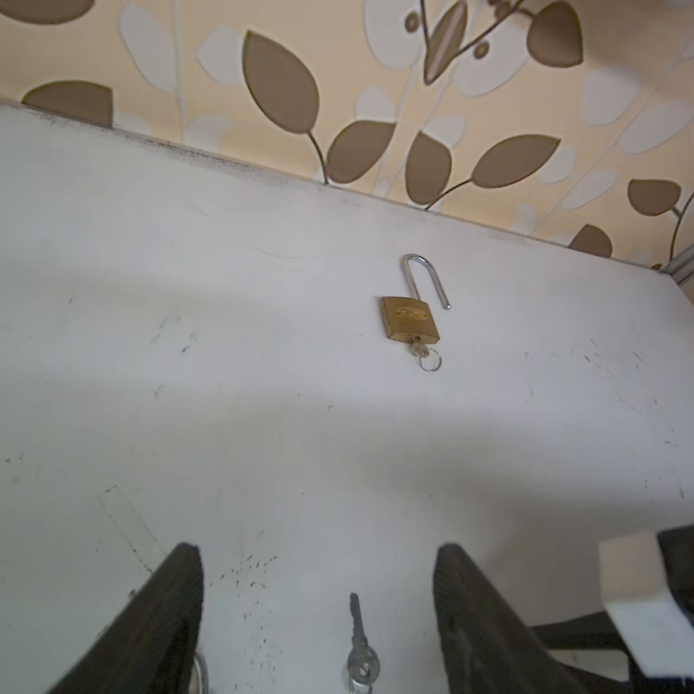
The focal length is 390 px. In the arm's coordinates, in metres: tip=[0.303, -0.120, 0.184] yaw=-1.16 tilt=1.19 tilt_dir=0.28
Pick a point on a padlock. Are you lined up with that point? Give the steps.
Padlock: at (408, 316)
Spot straight below the gripper: (220, 643)
Error right in the picture ≈ 0.145 m
Error up in the picture ≈ 0.255 m
Picture right, in the arm's axes = (cos(yaw), sin(yaw)) = (cos(-1.16), sin(-1.16)) = (0.399, -0.917)
Picture up, in the arm's axes = (-sin(yaw), cos(yaw)) = (0.917, 0.399)
Move = error right · picture right + error up · picture up = 0.145 · (0.399, -0.917) + 0.255 · (0.917, 0.399) = (0.292, -0.031) m
New position = tip + move = (0.303, -0.120) + (0.292, -0.031) = (0.595, -0.151) m
Length of the move = √(0.292² + (-0.031)²) = 0.294 m
Lined up (within 0.02 m)? 0.294 ≥ 0.02, so no
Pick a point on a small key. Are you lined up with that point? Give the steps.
Small key: at (361, 659)
Spot straight below the gripper: (220, 643)
Error right in the picture ≈ 0.086 m
Error up in the picture ≈ -0.006 m
Picture right, in the arm's axes = (cos(yaw), sin(yaw)) = (cos(-1.16), sin(-1.16)) = (0.399, -0.917)
Picture up, in the arm's axes = (-sin(yaw), cos(yaw)) = (0.917, 0.399)
Move = error right · picture right + error up · picture up = 0.086 · (0.399, -0.917) + (-0.006) · (0.917, 0.399) = (0.029, -0.081) m
New position = tip + move = (0.303, -0.120) + (0.029, -0.081) = (0.332, -0.201) m
Length of the move = √(0.029² + (-0.081)²) = 0.086 m
Lined up (within 0.02 m)? 0.086 ≥ 0.02, so no
